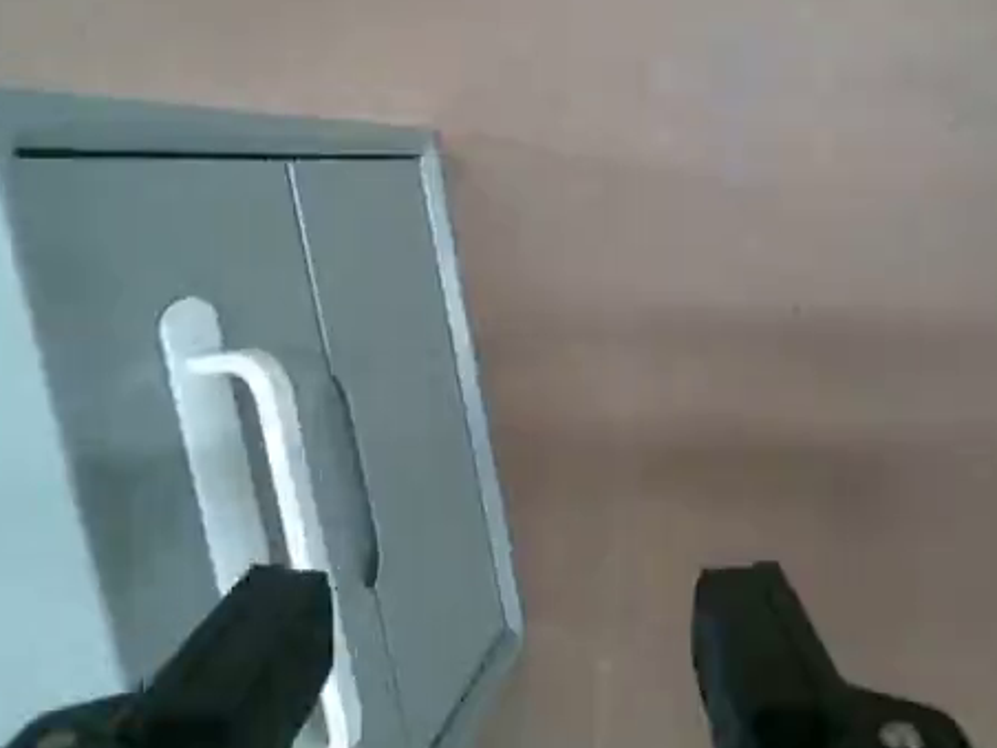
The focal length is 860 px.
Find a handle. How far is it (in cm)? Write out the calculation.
Position in the image: (193, 338)
Opposite edges: (214, 566), (324, 541)
Size in pixels = sqrt((324 - 214)^2 + (566 - 541)^2) = 113 px
Actual size ≈ 3.9 cm
Distance from the camera = focal length * actual size / size in pixels = 860 * 3.9 / 113 = 29.7 cm
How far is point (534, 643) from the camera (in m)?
0.582
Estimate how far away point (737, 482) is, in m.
0.531
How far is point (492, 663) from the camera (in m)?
0.534
